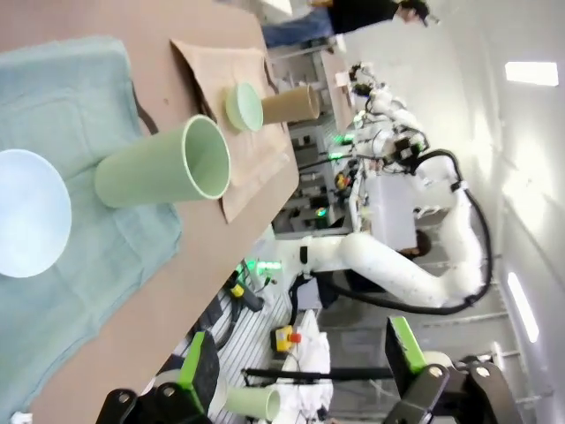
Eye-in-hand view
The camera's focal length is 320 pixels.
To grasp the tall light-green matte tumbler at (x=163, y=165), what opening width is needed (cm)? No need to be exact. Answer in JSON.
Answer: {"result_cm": 7}
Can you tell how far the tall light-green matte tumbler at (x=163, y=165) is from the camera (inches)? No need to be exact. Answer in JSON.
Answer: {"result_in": 11}
